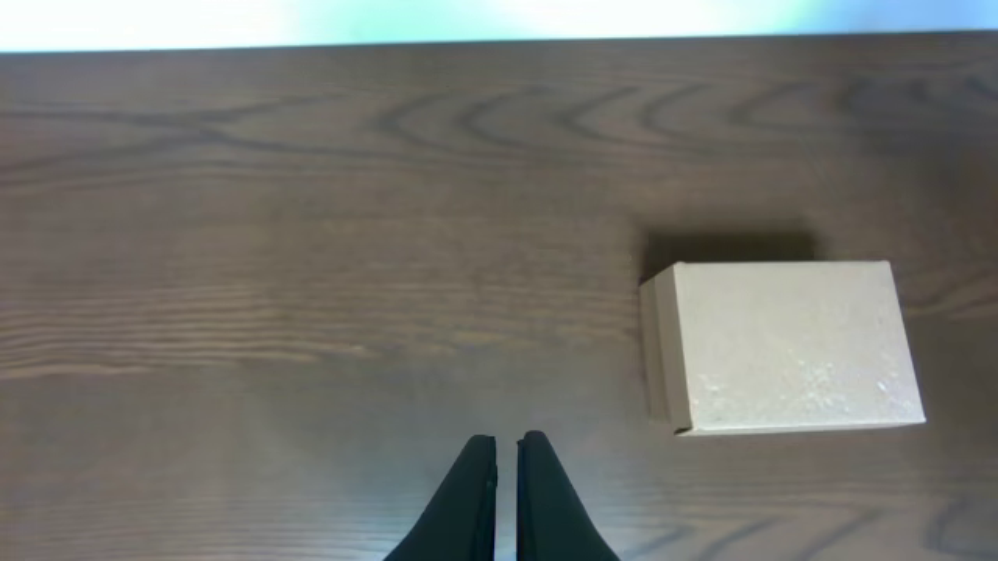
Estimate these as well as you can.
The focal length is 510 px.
Question: need width of the box seen at [777, 357]
Answer: ~13.7 centimetres.

